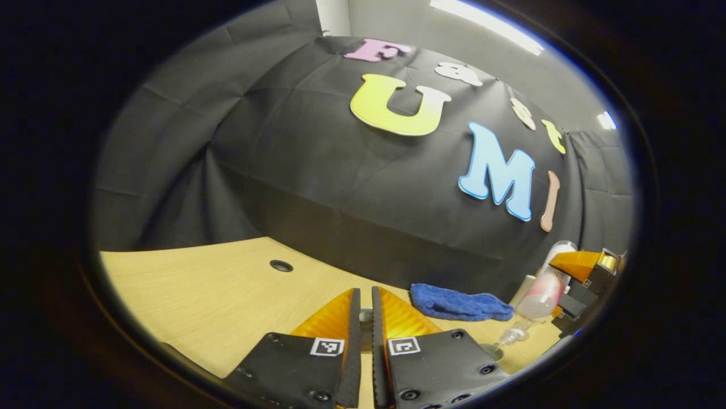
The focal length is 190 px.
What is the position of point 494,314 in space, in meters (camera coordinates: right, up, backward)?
(0.388, -0.356, -0.334)

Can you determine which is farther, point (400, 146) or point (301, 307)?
point (400, 146)

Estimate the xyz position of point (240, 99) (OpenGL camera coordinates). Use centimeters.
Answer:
(-53.4, 53.7, -51.2)

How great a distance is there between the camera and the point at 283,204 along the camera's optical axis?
0.523 metres

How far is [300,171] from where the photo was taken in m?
0.518

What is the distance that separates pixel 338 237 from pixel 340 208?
0.097 m

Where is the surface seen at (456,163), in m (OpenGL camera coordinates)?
(0.305, 0.165, -0.519)

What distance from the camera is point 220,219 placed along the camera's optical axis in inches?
19.18

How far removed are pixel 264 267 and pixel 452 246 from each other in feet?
1.730

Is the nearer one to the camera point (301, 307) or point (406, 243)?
point (301, 307)

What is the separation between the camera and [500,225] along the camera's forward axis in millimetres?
501

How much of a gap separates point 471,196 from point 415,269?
0.320 meters

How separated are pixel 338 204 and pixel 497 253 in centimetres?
58.5

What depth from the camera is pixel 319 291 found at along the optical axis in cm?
34.2

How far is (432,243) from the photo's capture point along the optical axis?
1.671 ft

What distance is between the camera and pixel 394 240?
20.20 inches

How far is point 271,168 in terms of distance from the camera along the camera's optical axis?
1.693 feet

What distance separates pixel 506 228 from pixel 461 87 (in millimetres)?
718

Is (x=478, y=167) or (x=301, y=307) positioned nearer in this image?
(x=301, y=307)

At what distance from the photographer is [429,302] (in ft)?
1.202

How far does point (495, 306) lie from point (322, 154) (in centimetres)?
79.1
